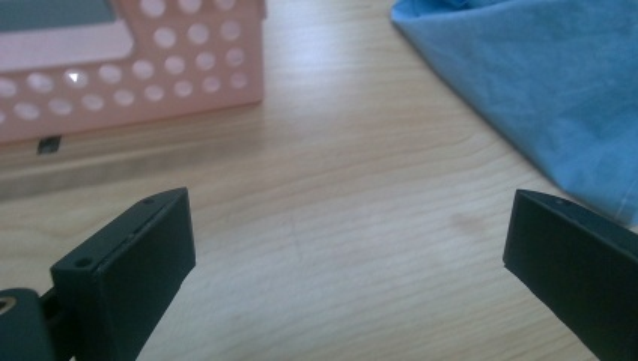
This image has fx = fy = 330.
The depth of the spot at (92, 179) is 168 mm.
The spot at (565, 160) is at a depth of 179 mm.
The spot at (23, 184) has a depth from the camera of 165 mm.
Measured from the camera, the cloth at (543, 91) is 184 mm away.
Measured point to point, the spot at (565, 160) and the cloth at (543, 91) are 41 mm apart.
